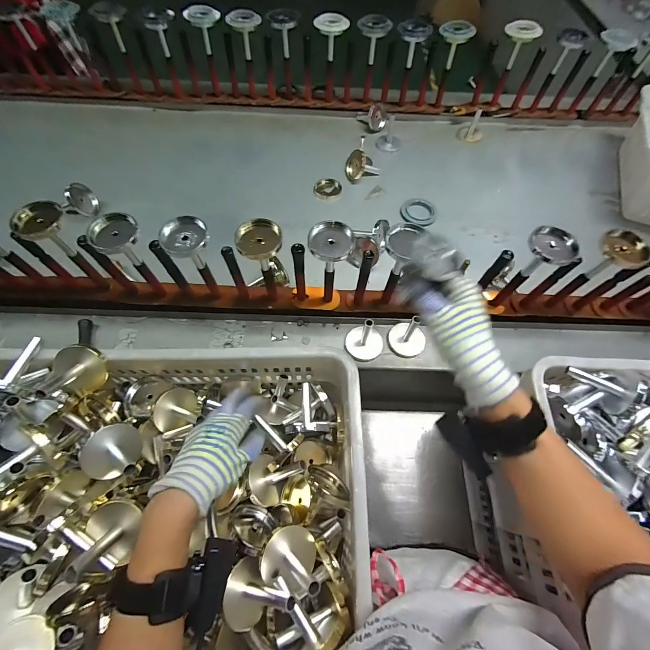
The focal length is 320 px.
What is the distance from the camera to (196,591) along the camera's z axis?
0.997 feet

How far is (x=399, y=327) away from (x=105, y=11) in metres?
0.972

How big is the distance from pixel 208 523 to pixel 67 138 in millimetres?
1045

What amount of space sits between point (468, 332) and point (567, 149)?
0.870 meters

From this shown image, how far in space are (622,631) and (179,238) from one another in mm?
555

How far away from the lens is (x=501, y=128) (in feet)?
2.913

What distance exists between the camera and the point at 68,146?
83.3 cm

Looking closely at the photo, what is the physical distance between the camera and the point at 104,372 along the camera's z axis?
0.434m

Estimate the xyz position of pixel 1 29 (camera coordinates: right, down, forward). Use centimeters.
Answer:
(-78.6, -71.9, 77.7)

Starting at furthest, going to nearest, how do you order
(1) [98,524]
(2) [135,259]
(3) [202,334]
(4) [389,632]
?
(3) [202,334]
(2) [135,259]
(1) [98,524]
(4) [389,632]

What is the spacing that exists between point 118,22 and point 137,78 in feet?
0.381

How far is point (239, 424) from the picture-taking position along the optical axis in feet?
1.201

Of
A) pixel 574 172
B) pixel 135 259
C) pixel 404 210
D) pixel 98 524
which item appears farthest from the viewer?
pixel 574 172

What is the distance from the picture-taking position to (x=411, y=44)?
751mm

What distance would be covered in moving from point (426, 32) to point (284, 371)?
82.5cm

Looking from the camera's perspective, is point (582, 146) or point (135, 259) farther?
point (582, 146)

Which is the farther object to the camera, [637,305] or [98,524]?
[637,305]

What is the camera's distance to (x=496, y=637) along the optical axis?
223 millimetres

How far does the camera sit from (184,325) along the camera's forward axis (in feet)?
1.895

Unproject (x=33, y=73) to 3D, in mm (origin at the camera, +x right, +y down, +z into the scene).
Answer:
(-786, -679, 862)

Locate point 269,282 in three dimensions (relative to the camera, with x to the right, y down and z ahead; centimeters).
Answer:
(-9.2, -7.1, 53.4)

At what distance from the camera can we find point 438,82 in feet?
2.691

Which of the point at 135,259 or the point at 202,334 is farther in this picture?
the point at 202,334
